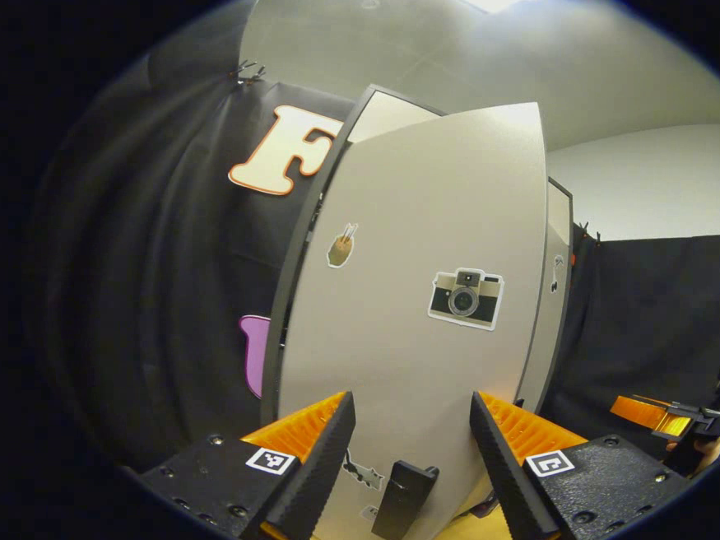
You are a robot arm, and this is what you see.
For this image, determine the depth of the shoe cabinet @ (384, 118). Roughly is fine. Write numbers in words.
thirty-five centimetres

What's the camera's distance to the surface at (304, 171)? Roughly is fine. Write numbers in words.
sixty-two centimetres

What is the true 3D distance from the shoe cabinet @ (384, 118) to the surface at (459, 383)? Roughly is fine. Write numbers in words.
forty centimetres

Check: the surface at (432, 195) nearer than 31 centimetres to camera? Answer yes or no.
yes

